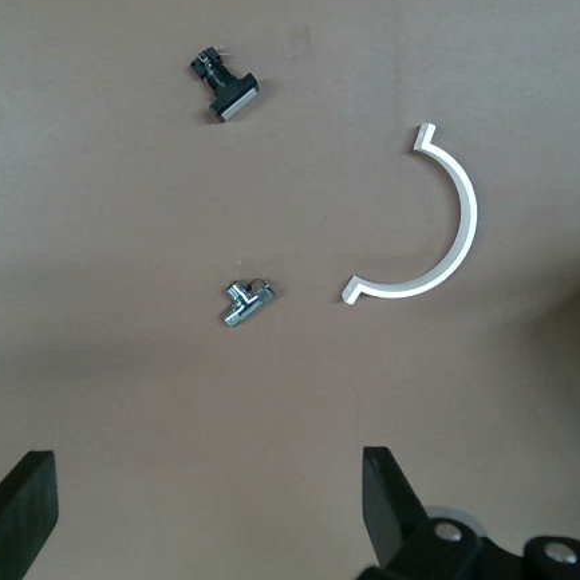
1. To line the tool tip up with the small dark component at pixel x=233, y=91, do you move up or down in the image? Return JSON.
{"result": "up"}
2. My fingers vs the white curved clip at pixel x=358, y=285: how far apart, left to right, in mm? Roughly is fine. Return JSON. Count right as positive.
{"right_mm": 125}
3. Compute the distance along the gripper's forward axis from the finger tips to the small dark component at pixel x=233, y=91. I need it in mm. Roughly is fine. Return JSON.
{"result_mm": 332}
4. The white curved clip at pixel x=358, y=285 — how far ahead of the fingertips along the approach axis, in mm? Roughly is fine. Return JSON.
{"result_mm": 367}
